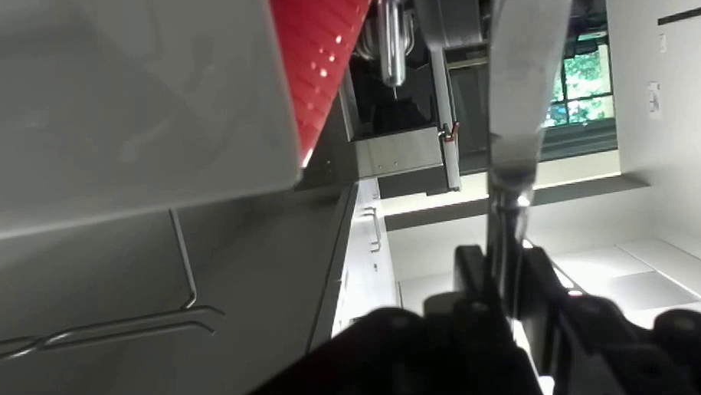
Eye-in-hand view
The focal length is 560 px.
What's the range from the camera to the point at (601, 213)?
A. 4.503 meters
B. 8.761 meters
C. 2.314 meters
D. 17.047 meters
A.
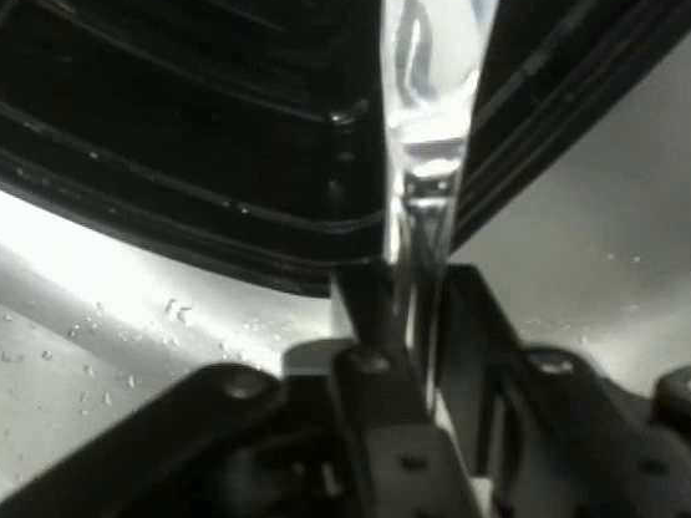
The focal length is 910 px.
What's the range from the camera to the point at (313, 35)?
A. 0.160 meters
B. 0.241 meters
B.
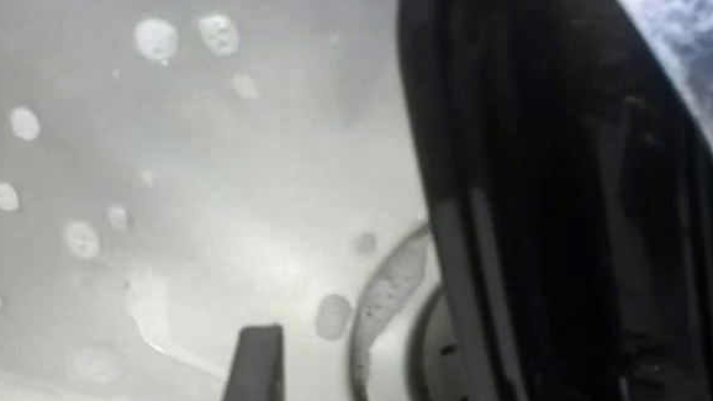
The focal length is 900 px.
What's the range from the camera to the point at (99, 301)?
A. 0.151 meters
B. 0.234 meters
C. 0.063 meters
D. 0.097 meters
B.
